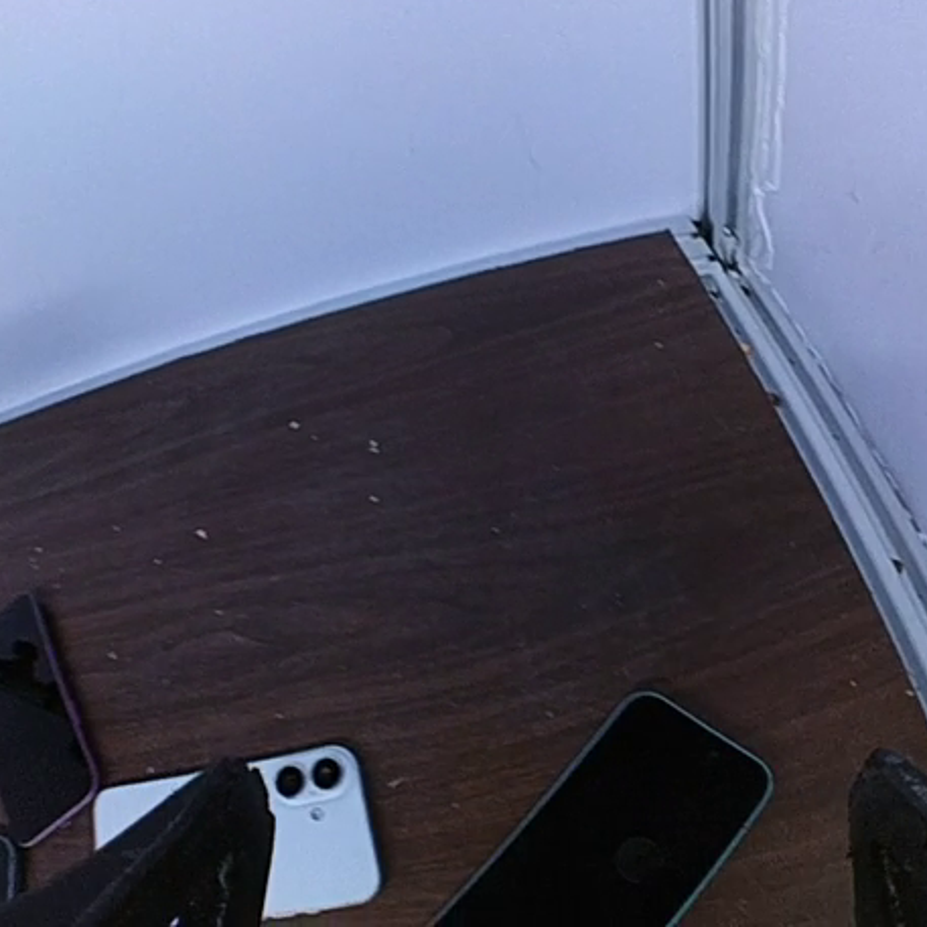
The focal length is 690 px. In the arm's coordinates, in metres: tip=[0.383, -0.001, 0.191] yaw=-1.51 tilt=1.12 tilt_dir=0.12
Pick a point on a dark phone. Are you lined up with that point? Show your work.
Dark phone: at (623, 844)
Where the gripper would land if it went straight down: (611, 873)
Offset right in the image ≈ 0.005 m
Offset up in the image ≈ 0.012 m
Image right, in the arm's axes = (cos(yaw), sin(yaw)) = (cos(-1.51), sin(-1.51)) = (0.061, -0.998)
Image up, in the arm's axes = (-sin(yaw), cos(yaw)) = (0.998, 0.061)
Move = offset right × image right + offset up × image up = 0.005 × (0.061, -0.998) + 0.012 × (0.998, 0.061) = (0.012, -0.004) m
New position = tip + move = (0.383, -0.001) + (0.012, -0.004) = (0.395, -0.005) m
Length of the move = √(0.012² + (-0.004)²) = 0.013 m
Lined up (within 0.02 m)? 0.013 < 0.02, so yes
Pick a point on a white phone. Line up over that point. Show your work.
White phone: at (325, 867)
Where the gripper would land if it went straight down: (611, 873)
Offset right in the image ≈ -0.115 m
Offset up in the image ≈ -0.001 m
Image right, in the arm's axes = (cos(yaw), sin(yaw)) = (cos(-1.51), sin(-1.51)) = (0.061, -0.998)
Image up, in the arm's axes = (-sin(yaw), cos(yaw)) = (0.998, 0.061)
Move = offset right × image right + offset up × image up = -0.115 × (0.061, -0.998) + (-0.001) × (0.998, 0.061) = (-0.008, 0.115) m
New position = tip + move = (0.383, -0.001) + (-0.008, 0.115) = (0.375, 0.114) m
Length of the move = √((-0.008)² + 0.115²) = 0.115 m
Already lined up (within 0.02 m)? 0.115 ≥ 0.02, so no
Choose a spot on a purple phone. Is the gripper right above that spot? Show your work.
Purple phone: at (33, 729)
Where the gripper would land if it went straight down: (611, 873)
Offset right in the image ≈ -0.305 m
Offset up in the image ≈ 0.043 m
Image right, in the arm's axes = (cos(yaw), sin(yaw)) = (cos(-1.51), sin(-1.51)) = (0.061, -0.998)
Image up, in the arm's axes = (-sin(yaw), cos(yaw)) = (0.998, 0.061)
Move = offset right × image right + offset up × image up = -0.305 × (0.061, -0.998) + 0.043 × (0.998, 0.061) = (0.024, 0.307) m
New position = tip + move = (0.383, -0.001) + (0.024, 0.307) = (0.407, 0.306) m
Length of the move = √(0.024² + 0.307²) = 0.308 m
Lined up (within 0.02 m)? 0.308 ≥ 0.02, so no
